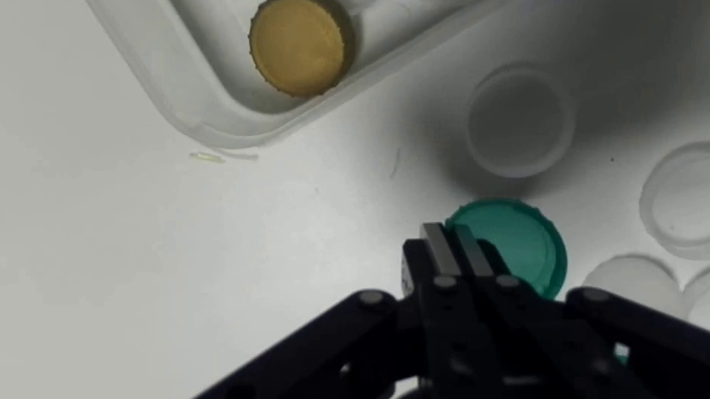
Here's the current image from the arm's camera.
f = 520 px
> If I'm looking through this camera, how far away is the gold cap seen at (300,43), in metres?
~0.186 m.
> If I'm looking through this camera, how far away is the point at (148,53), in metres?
~0.174 m.
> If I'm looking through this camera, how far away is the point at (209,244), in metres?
~0.231 m.
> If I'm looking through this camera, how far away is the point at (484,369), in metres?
~0.089 m.
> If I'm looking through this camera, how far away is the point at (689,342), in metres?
~0.107 m.
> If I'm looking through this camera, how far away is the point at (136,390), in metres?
~0.257 m.
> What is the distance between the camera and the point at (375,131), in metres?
~0.210 m.
